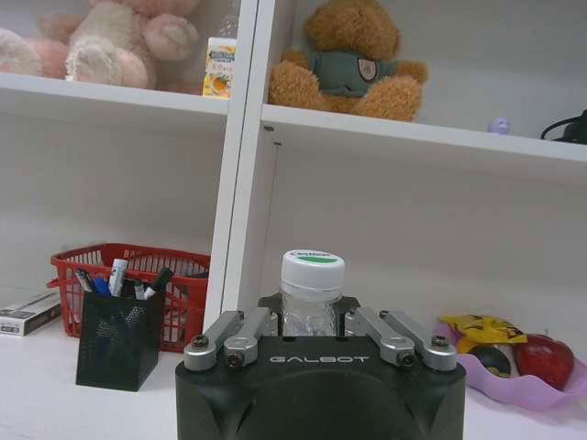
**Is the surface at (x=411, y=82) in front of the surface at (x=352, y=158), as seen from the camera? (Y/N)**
Y.

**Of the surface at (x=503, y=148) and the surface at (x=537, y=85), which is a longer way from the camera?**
Comparing how far the surface at (x=503, y=148) and the surface at (x=537, y=85) are from the camera, the farther is the surface at (x=537, y=85).

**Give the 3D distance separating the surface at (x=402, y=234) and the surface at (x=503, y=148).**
The surface at (x=402, y=234) and the surface at (x=503, y=148) sit about 27.0 centimeters from each other.

